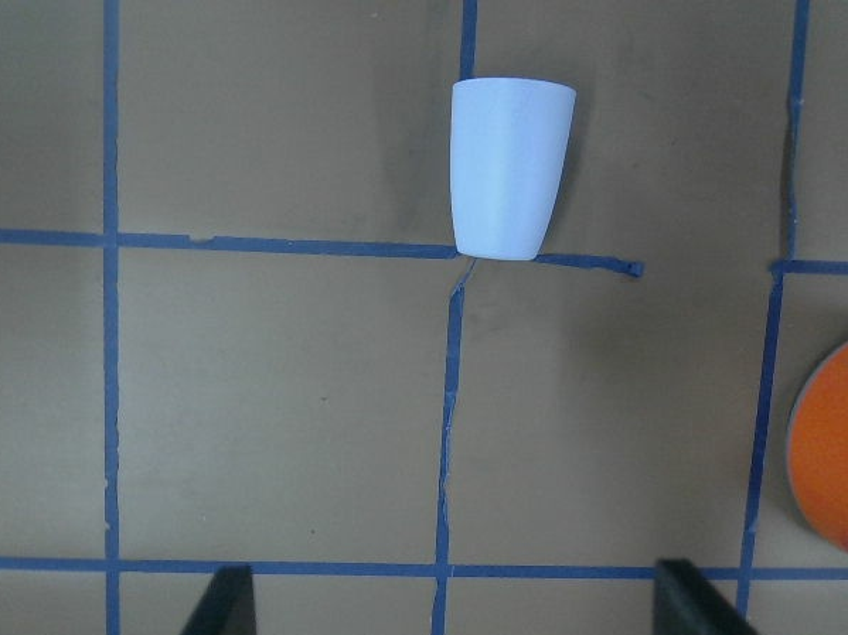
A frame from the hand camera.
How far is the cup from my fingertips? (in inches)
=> roughly 11.8 in
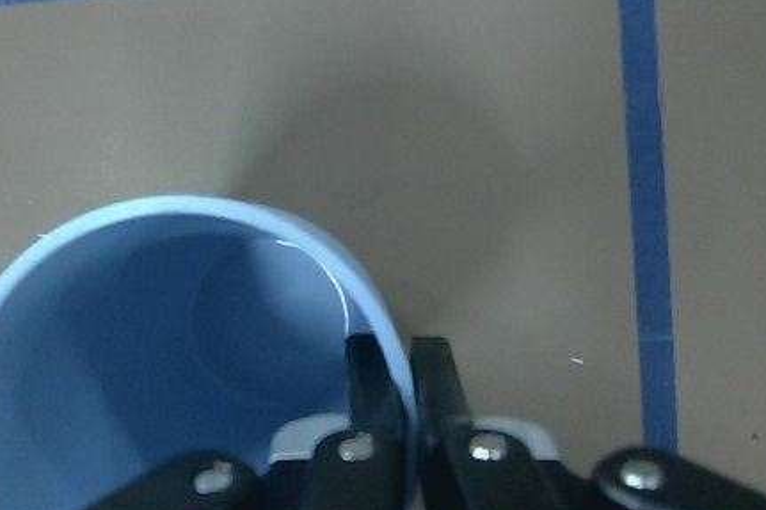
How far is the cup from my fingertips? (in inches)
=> roughly 3.5 in
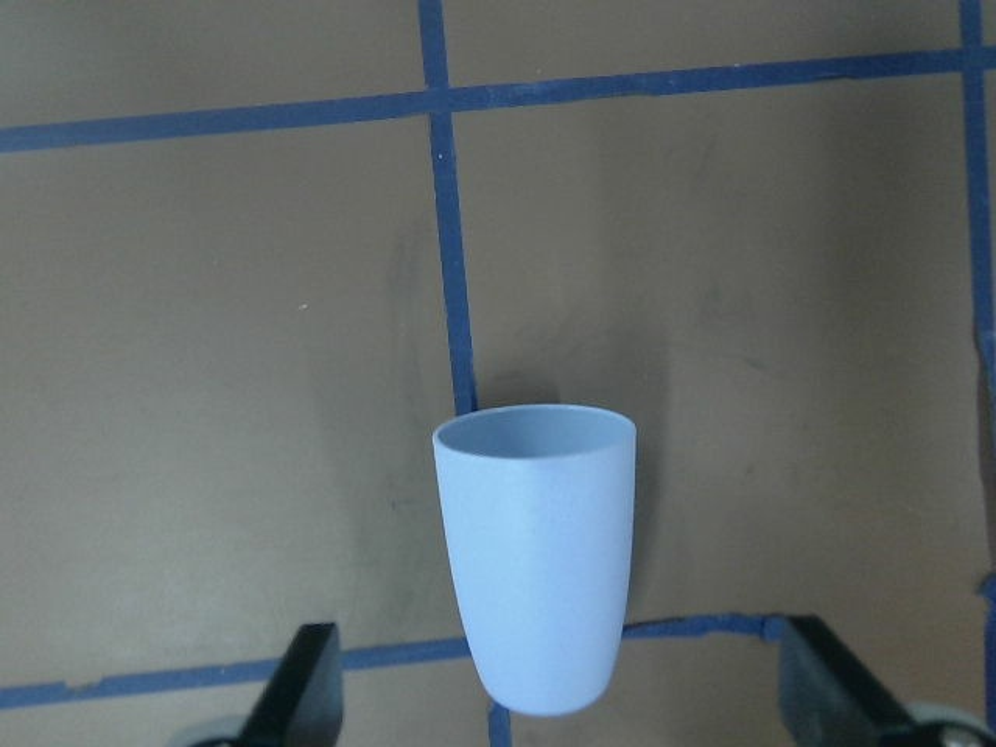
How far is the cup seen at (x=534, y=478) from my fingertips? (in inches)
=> roughly 3.4 in
